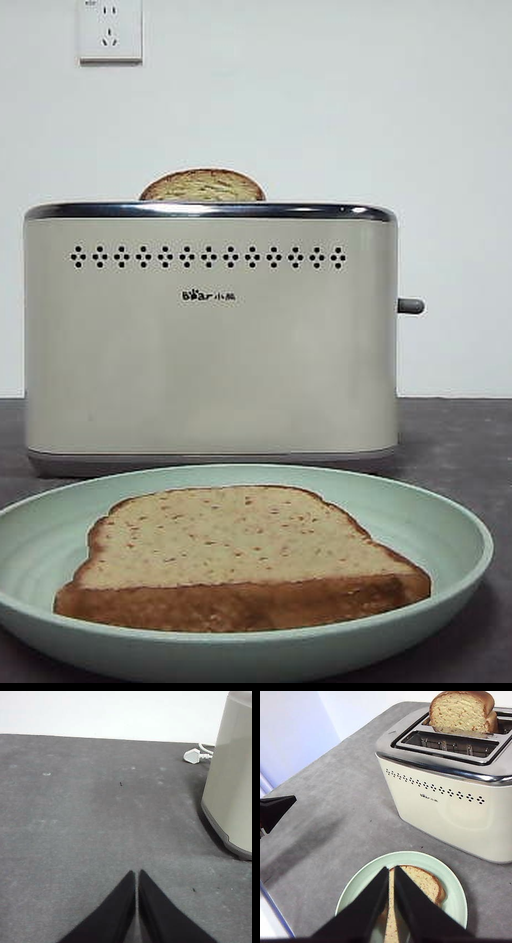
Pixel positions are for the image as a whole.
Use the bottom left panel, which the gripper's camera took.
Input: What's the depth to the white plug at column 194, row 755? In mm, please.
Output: Roughly 589 mm.
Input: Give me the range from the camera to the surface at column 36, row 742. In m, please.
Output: Roughly 0.656 m.
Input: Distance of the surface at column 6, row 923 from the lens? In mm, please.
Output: Roughly 235 mm.
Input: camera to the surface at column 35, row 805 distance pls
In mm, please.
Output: Roughly 405 mm.
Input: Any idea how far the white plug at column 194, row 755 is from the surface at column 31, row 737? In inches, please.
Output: Roughly 16.9 in.
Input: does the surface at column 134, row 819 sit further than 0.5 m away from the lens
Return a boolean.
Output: False
